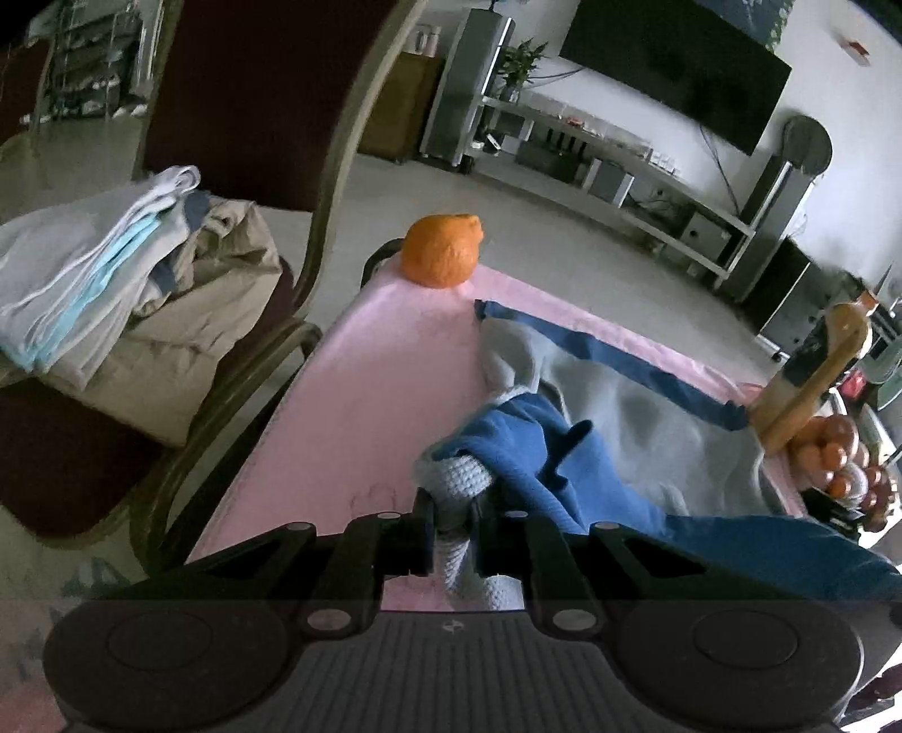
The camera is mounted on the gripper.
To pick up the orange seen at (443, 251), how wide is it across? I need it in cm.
9.8 centimetres

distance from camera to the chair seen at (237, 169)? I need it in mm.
396 millimetres

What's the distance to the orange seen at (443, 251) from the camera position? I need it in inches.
19.1 inches

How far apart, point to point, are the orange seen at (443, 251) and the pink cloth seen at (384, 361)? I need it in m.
0.163 metres

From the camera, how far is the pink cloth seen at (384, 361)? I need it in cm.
42.0 centimetres

